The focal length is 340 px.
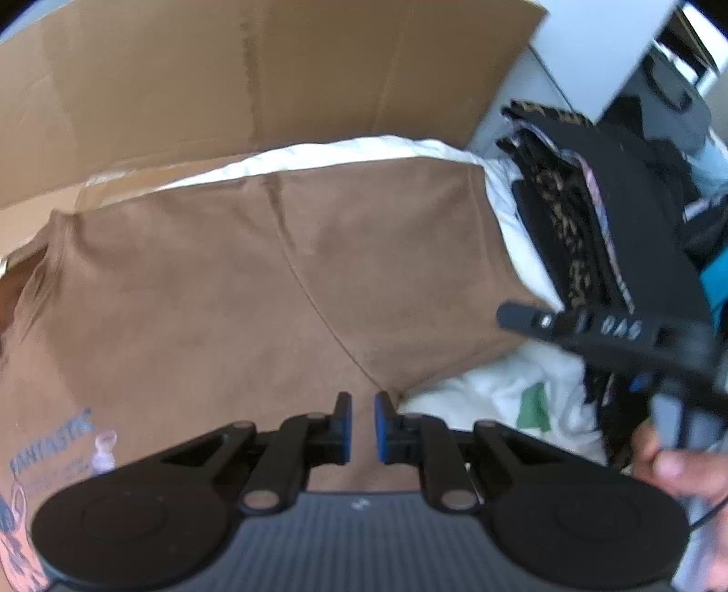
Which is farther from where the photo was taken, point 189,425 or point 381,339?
point 381,339

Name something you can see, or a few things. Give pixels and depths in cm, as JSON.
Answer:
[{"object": "brown garment", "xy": [255, 292], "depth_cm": 23.6}]

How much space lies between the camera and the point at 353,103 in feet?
0.903

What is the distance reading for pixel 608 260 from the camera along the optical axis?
0.654 ft

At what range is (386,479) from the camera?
20.0 cm

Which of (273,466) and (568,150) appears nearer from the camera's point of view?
(273,466)

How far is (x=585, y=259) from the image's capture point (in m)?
0.237

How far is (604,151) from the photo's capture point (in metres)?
0.226

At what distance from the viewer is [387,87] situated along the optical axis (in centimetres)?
25.8

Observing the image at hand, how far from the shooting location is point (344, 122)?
296mm

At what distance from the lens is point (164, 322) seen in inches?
8.38

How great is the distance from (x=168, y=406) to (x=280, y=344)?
90 millimetres

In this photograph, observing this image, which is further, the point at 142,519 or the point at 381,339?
the point at 381,339

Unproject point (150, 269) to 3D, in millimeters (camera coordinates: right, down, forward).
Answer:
(-167, -33, 226)

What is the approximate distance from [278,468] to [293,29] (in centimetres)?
28.6

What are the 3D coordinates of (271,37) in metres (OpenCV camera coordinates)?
(-0.074, -0.219, 0.196)

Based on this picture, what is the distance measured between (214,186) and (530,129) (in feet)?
0.931

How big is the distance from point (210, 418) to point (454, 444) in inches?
6.80
